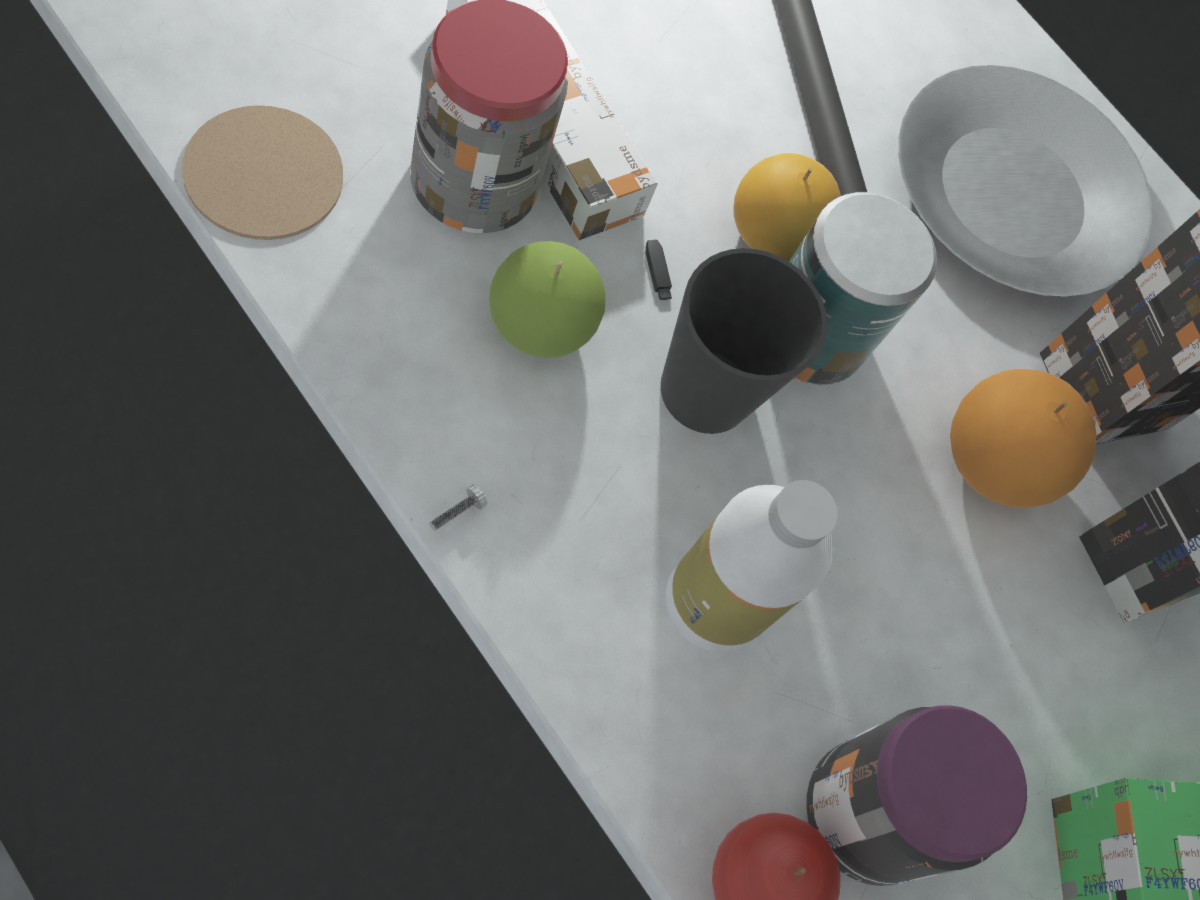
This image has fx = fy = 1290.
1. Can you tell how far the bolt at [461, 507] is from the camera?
roughly 72cm
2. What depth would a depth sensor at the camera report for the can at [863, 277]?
roughly 72cm
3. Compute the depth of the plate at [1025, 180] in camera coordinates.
roughly 91cm
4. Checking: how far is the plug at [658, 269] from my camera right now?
roughly 81cm
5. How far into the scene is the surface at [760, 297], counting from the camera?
roughly 75cm
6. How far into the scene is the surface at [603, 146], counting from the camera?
roughly 80cm
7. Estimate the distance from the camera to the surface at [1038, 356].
roughly 86cm
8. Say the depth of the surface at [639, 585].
roughly 73cm
